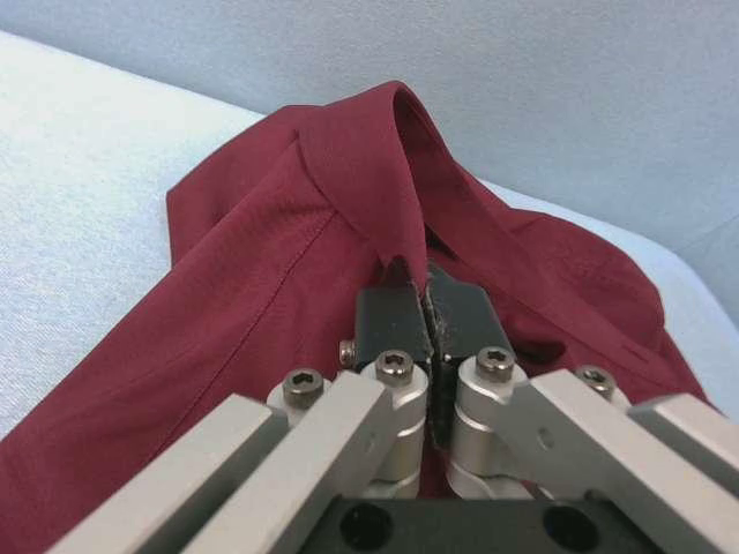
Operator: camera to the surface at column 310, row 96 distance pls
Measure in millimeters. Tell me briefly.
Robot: It's roughly 359 mm from the lens.
